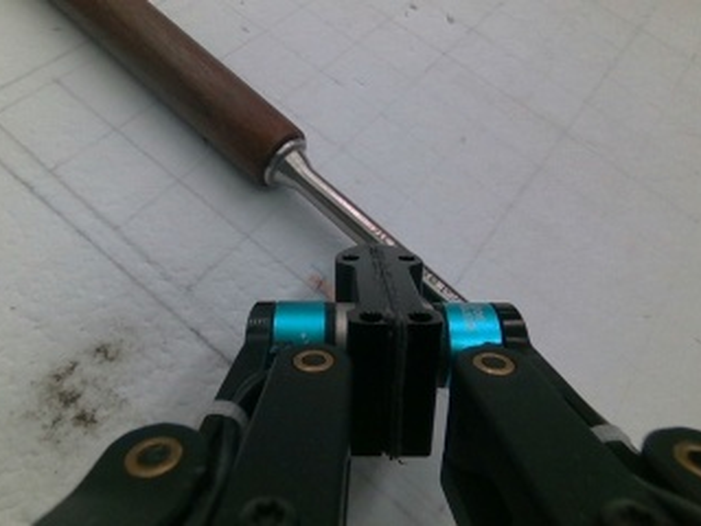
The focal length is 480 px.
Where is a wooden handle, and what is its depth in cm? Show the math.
Pixel: (200, 90)
Edges: (155, 95), (198, 45)
Apparent size = √((198 − 155)² + (95 − 45)²) = 66 px
Actual size ≈ 1.7 cm
Distance = focal length × actual size / apparent size = 480 × 1.7 / 66 = 12.4 cm
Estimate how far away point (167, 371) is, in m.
0.100
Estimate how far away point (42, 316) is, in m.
0.101
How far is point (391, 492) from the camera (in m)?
0.096
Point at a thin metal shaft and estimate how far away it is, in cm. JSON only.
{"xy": [292, 172], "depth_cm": 11.7}
